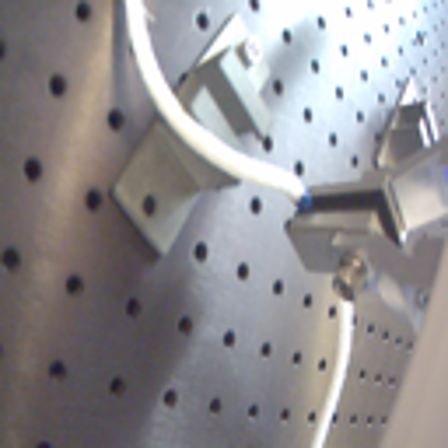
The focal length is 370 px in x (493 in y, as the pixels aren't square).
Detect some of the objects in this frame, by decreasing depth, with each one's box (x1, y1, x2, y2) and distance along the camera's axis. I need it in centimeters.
1. metal connector block: [378, 80, 441, 168]; 23.4 cm
2. gray metal bracket: [112, 18, 270, 256]; 14.1 cm

